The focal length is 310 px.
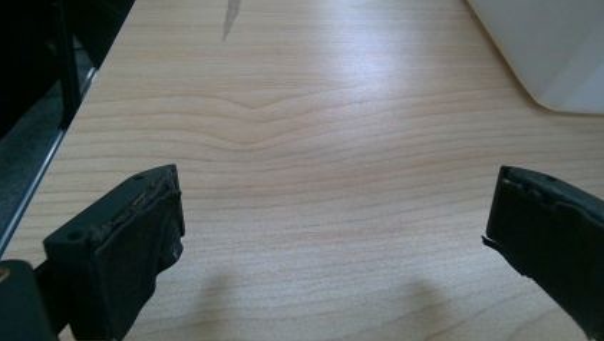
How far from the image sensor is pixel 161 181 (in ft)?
0.249

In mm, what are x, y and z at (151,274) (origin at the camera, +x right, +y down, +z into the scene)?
(-36, 25, 73)

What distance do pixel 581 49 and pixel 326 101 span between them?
0.401ft

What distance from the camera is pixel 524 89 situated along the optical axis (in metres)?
0.184

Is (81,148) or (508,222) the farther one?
(81,148)

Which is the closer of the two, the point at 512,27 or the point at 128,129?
the point at 128,129

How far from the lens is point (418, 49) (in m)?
0.204

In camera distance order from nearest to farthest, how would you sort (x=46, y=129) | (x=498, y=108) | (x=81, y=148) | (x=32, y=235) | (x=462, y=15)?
1. (x=32, y=235)
2. (x=81, y=148)
3. (x=498, y=108)
4. (x=462, y=15)
5. (x=46, y=129)

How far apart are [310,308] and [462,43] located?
0.200 m

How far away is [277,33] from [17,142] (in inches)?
42.77

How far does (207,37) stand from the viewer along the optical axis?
0.673 ft

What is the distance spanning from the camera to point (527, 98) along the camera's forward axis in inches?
7.07

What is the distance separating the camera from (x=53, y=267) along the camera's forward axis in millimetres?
55

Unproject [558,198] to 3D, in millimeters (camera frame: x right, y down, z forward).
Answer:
(59, 6, 70)

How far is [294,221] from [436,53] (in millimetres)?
153

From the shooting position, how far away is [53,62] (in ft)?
3.393

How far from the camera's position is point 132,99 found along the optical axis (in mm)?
167

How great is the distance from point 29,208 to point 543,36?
0.259 m

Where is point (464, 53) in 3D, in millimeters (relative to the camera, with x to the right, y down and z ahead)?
(107, -77, 204)

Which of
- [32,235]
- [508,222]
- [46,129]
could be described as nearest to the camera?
[508,222]

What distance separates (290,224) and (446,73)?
0.457 feet

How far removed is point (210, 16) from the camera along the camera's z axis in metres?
0.222

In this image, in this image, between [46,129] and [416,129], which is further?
[46,129]
